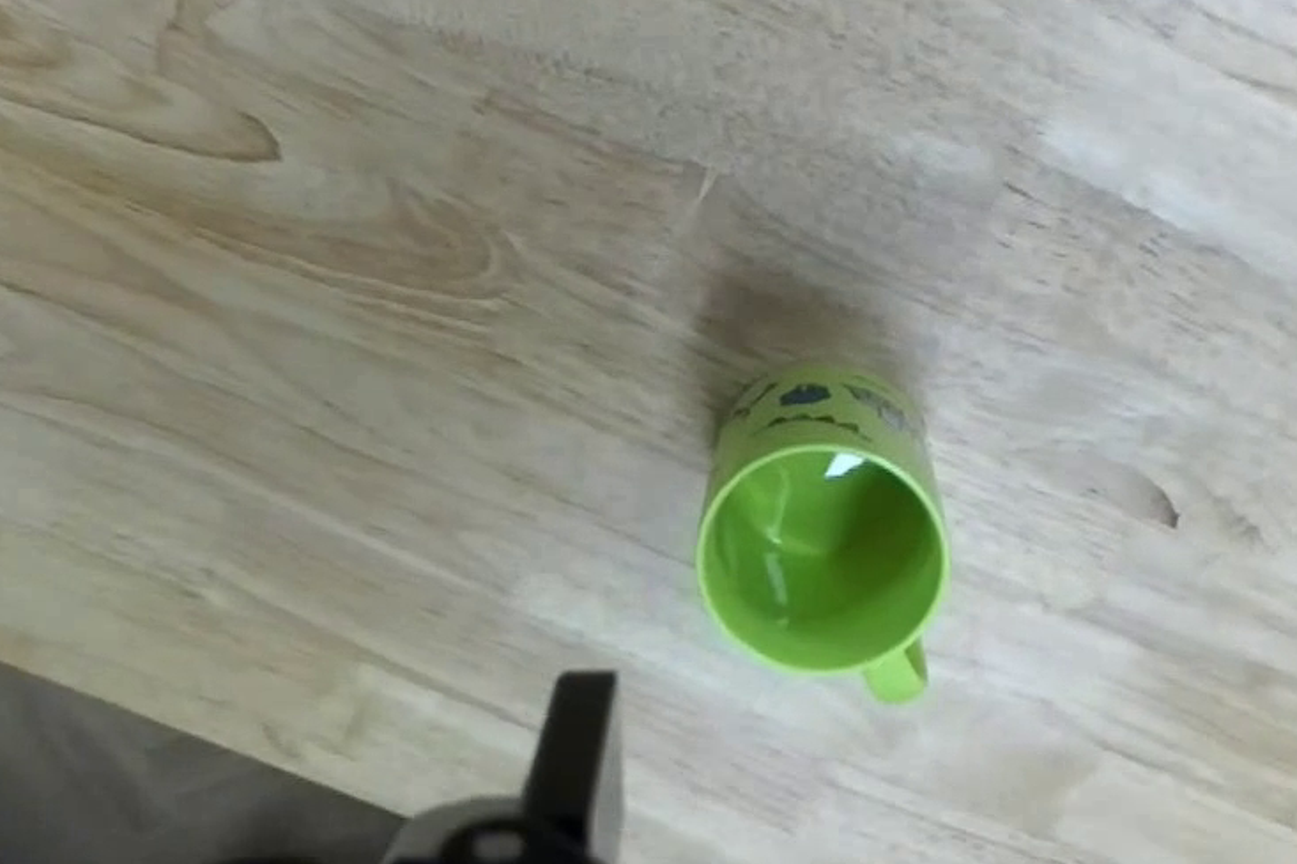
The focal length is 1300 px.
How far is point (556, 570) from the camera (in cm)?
54.3
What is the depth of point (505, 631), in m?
0.557
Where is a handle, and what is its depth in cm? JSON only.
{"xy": [894, 671], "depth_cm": 46.7}
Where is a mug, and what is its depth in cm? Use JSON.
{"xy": [823, 521], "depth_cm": 52.1}
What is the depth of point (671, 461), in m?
0.519
